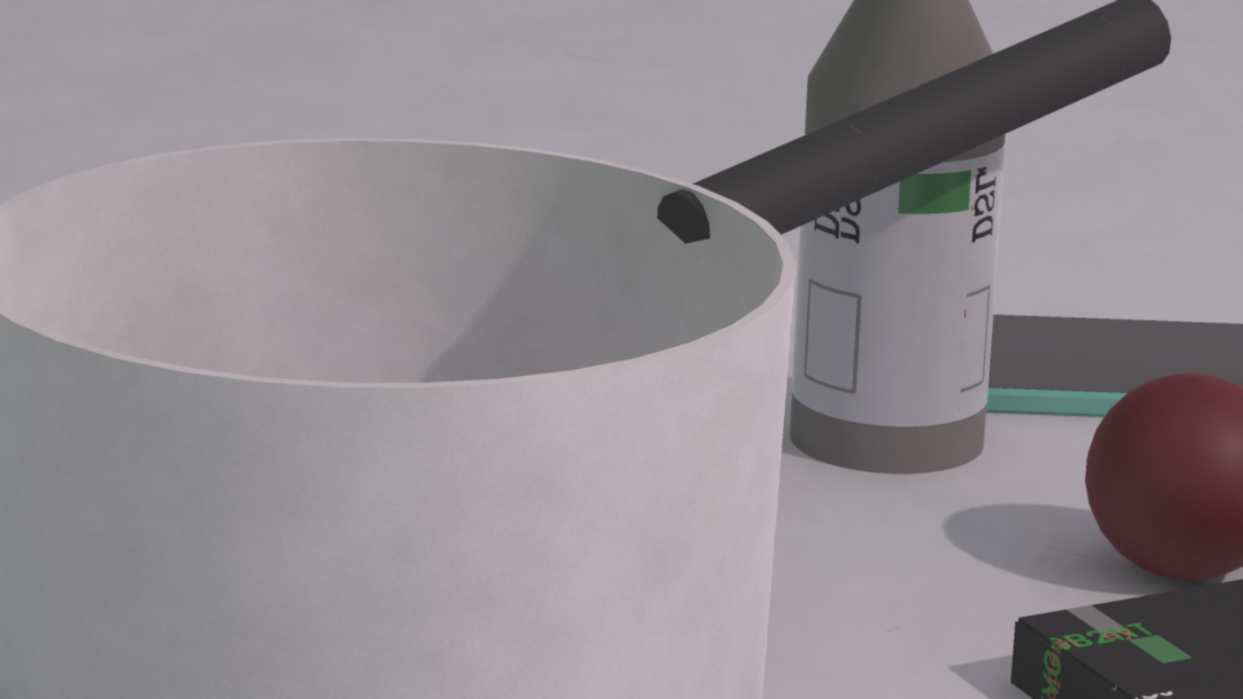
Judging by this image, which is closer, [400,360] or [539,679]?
[539,679]

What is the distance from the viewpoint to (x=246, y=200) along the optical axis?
919mm

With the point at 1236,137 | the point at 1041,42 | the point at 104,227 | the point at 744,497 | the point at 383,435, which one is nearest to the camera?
the point at 383,435

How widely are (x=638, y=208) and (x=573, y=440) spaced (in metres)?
0.16

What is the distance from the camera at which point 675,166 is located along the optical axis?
133.2cm

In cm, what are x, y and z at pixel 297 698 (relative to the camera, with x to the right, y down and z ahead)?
(-7.1, 7.7, 76.4)

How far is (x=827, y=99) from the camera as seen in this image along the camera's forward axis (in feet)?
3.28

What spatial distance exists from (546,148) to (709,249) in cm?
47.0

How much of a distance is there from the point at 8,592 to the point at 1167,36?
0.37 metres

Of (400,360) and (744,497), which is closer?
(744,497)

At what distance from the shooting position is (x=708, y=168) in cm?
133.1

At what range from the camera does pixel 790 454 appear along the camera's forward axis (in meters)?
1.04

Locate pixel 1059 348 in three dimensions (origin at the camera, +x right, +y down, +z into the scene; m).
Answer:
(0.141, 0.000, 1.112)

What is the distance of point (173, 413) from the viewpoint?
2.454 feet

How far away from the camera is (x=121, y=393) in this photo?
75.3 cm

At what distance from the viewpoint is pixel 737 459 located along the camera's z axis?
0.80 metres

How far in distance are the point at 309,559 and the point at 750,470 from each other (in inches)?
4.45
